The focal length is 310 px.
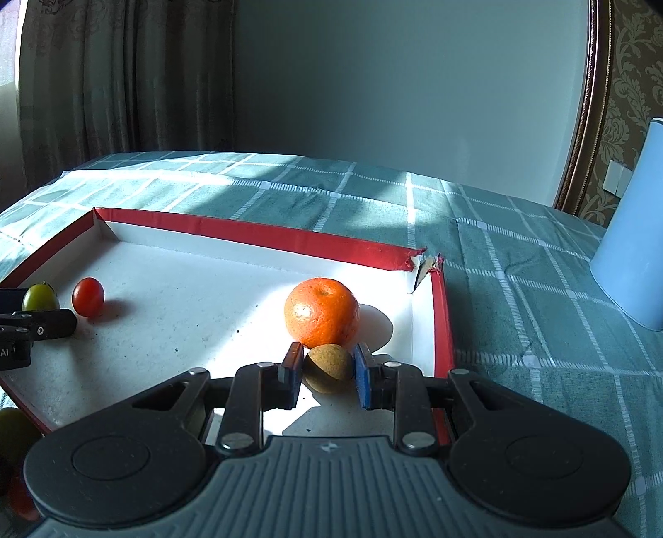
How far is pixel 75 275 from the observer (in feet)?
0.686

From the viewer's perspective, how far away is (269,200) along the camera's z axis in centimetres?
34.9

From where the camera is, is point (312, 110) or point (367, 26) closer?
point (367, 26)

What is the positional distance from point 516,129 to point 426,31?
405 millimetres

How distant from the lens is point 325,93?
3.076ft

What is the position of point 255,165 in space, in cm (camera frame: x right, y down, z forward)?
(-11.6, -17.5, 45.5)

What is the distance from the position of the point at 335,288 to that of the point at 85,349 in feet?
0.559

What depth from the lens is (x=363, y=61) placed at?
82.5 centimetres

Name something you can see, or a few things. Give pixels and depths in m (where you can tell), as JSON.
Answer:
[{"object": "pale blue jug", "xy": [633, 248]}, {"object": "teal checked cloth", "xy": [517, 323], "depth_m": 0.208}, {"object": "small brown round fruit", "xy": [327, 367], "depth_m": 0.131}]

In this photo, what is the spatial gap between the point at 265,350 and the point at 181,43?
1189 mm

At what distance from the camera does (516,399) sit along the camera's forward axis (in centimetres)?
6.7

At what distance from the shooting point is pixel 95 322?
0.566 ft

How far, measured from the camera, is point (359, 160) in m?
1.022

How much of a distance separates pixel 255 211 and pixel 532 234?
0.355m

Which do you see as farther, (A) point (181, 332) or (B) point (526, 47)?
(B) point (526, 47)

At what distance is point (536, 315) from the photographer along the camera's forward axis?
0.709 ft

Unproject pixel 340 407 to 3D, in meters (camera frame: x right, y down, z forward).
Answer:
(0.006, 0.067, 0.150)

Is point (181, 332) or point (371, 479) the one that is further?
point (181, 332)
